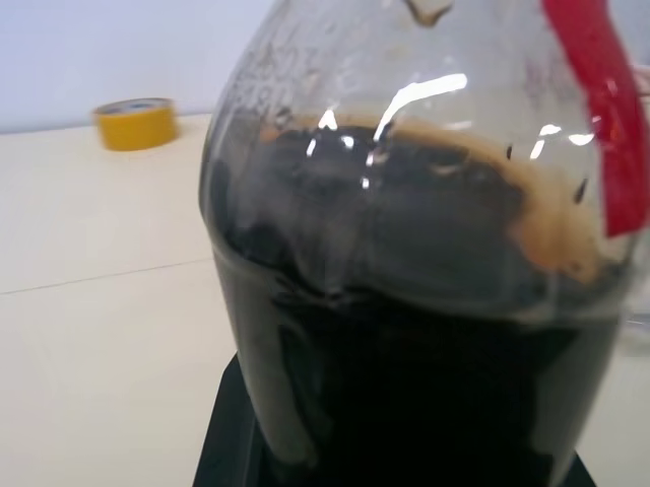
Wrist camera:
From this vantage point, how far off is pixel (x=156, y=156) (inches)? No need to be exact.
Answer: Maybe 17 in.
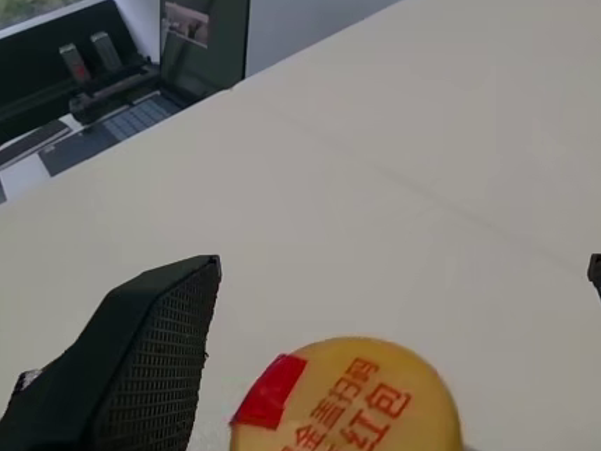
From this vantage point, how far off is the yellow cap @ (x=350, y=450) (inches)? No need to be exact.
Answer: Maybe 3 in.
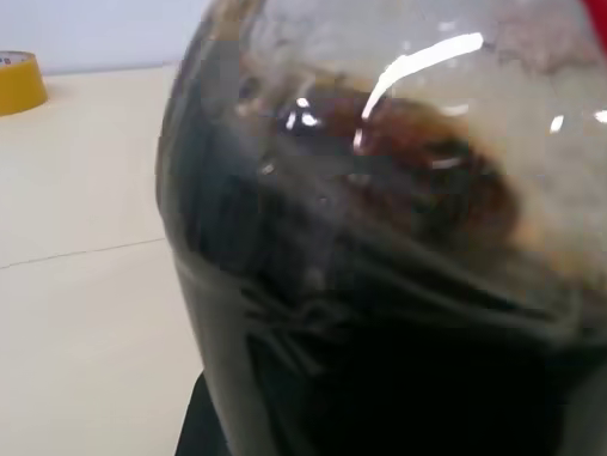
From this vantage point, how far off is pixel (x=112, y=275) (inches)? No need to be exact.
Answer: Maybe 8 in.
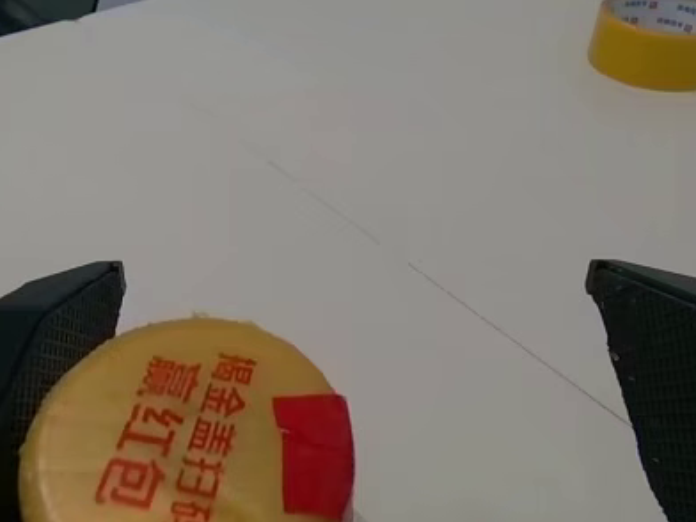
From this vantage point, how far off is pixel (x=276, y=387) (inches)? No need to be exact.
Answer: Maybe 3 in.
